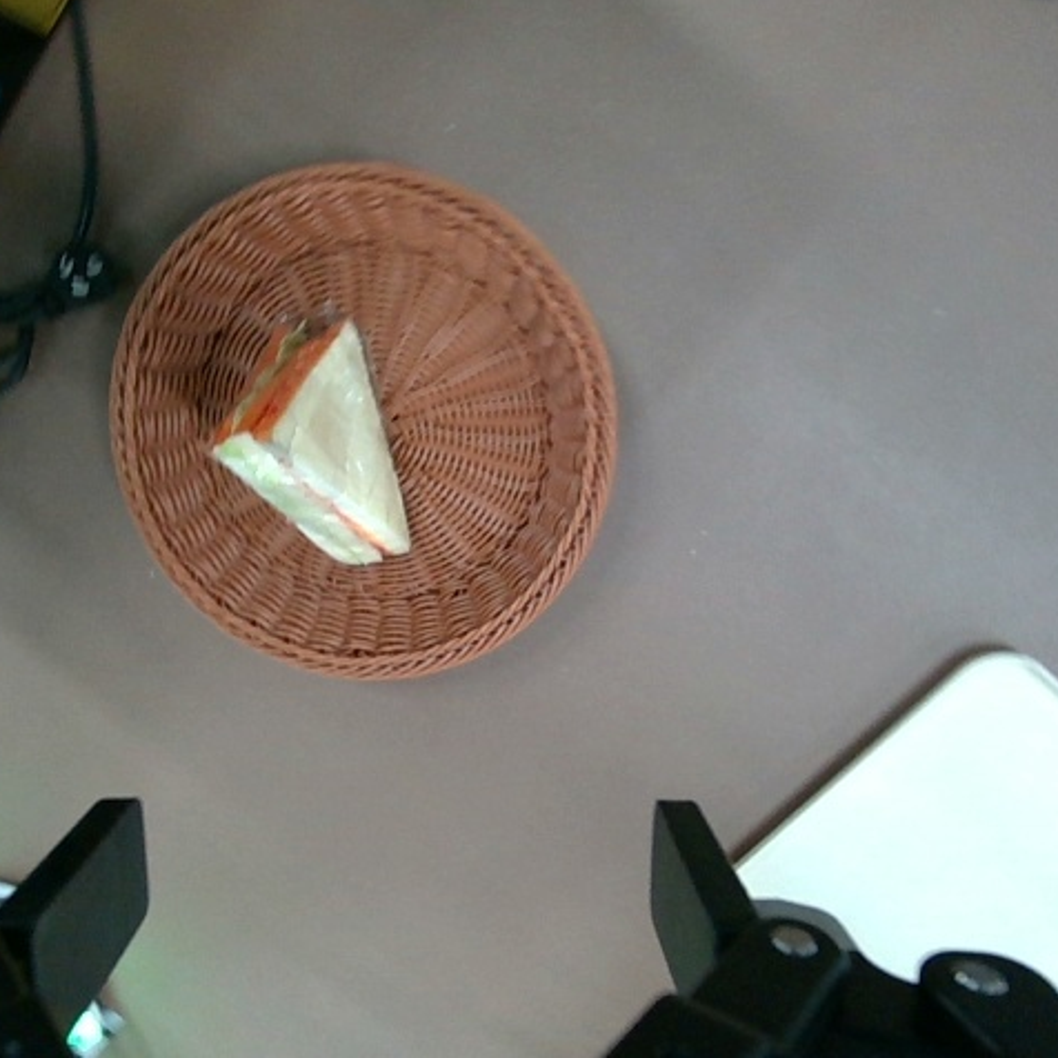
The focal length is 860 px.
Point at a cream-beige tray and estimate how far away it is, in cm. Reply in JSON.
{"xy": [999, 816], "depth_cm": 56.5}
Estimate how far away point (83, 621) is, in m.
0.599
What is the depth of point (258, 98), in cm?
49.9
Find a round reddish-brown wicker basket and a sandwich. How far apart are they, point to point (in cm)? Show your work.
Round reddish-brown wicker basket: at (487, 547), depth: about 53.9 cm
Sandwich: at (321, 436), depth: about 44.6 cm
Gap across the image: about 10.6 cm
Depth gap = 53.9 - 44.6 = 9.3 cm
Total distance = sqrt(gap across the image^2 + depth gap^2) = sqrt(10.6^2 + 9.3^2) = 14.1 cm
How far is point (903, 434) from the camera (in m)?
0.511
